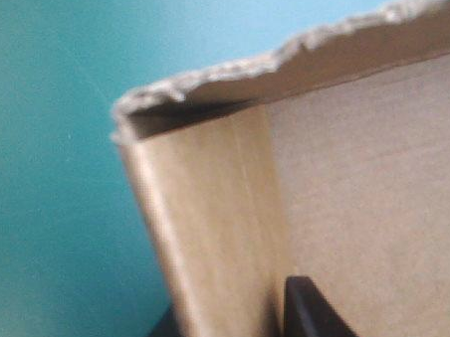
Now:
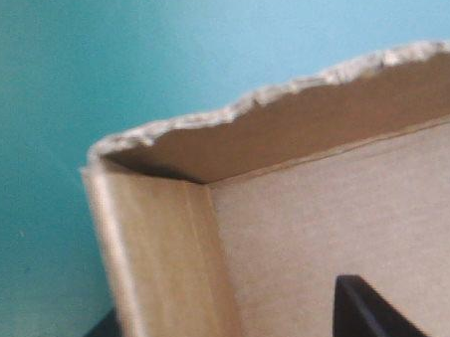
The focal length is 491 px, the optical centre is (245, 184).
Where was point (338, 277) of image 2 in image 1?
on the gripper
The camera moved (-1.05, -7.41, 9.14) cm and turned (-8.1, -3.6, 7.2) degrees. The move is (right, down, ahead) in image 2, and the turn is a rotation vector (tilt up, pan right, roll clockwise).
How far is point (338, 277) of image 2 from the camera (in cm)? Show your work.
In image 1: it moves with the camera, so can't triangulate
Estimated depth: about 11.4 cm
